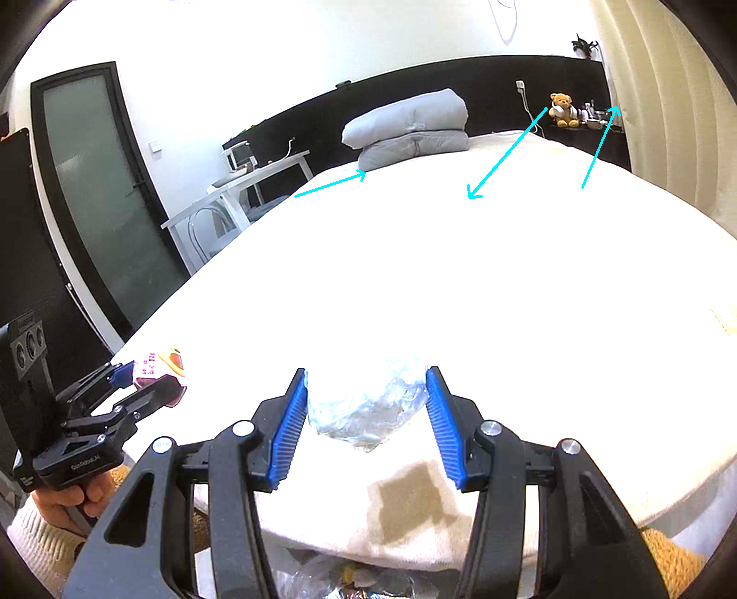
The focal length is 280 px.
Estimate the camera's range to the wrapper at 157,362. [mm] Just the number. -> 169
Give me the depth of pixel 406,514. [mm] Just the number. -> 168
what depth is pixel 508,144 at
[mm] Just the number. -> 1060
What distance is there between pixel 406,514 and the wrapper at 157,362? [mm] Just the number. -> 218
